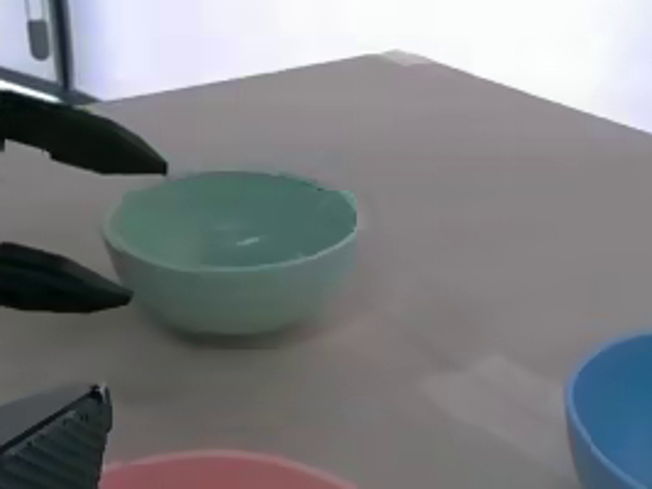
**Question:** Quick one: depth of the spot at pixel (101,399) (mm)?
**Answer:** 100 millimeters

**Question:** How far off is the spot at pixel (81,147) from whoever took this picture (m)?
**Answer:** 0.447 meters

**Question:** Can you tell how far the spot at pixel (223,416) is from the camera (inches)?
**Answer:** 16.5 inches

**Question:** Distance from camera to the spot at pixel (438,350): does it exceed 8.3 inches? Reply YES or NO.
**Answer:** YES

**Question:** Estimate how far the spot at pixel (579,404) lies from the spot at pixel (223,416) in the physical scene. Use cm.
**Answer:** 15.3 centimeters

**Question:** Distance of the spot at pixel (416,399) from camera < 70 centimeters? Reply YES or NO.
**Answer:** YES

